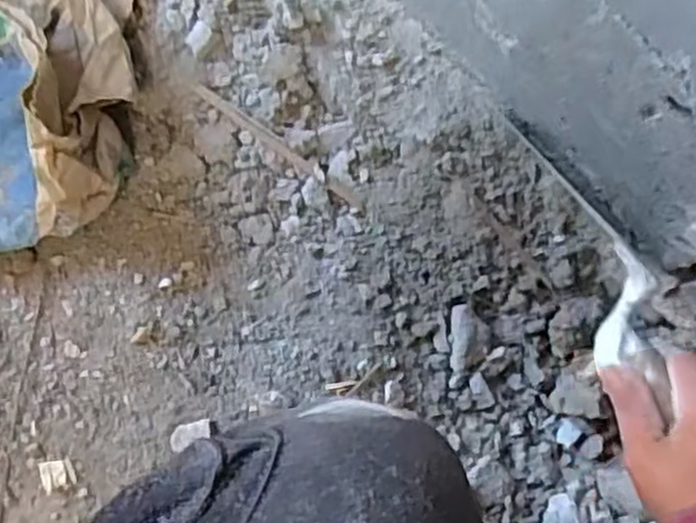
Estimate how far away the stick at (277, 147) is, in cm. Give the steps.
Opposite edges: (193, 86), (362, 205)
Actual size ~ 14.6 cm
Apparent size = sqrt((362 - 193)**2 + (205 - 86)**2) = 207 px
Focal length ~ 770 px
Distance = focal length * actual size / apparent size = 770 * 14.6 / 207 = 54.3 cm
